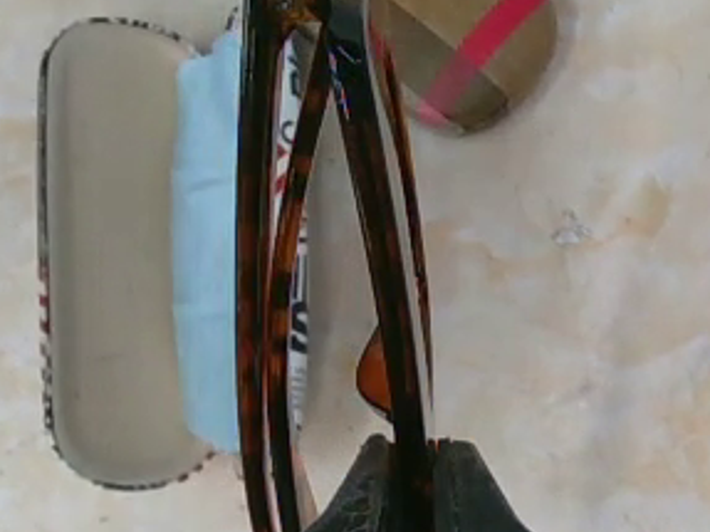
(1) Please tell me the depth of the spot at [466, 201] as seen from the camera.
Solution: Its depth is about 32.8 cm.
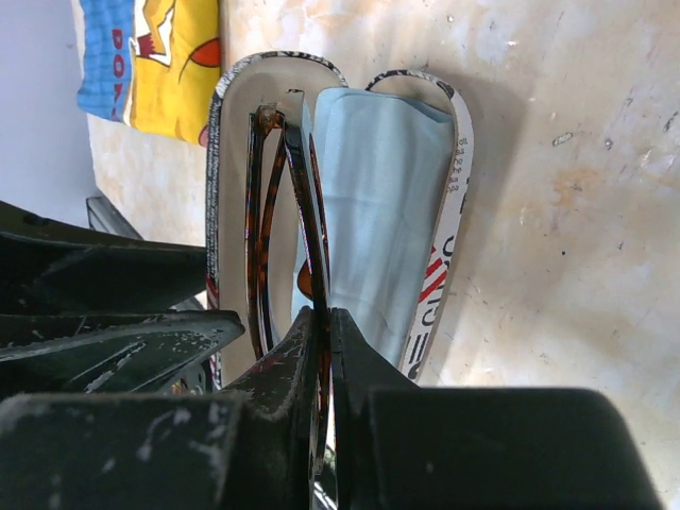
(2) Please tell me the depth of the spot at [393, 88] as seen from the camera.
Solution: Its depth is about 15.9 cm.
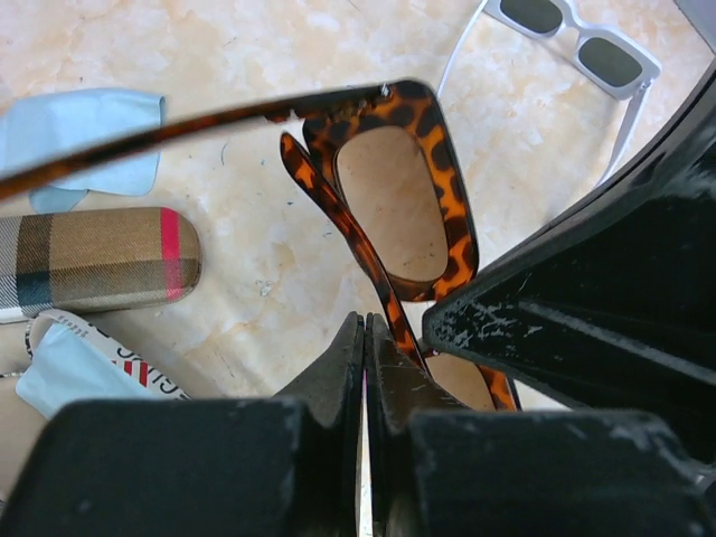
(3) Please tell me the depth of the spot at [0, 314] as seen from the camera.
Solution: Its depth is about 23.7 cm.
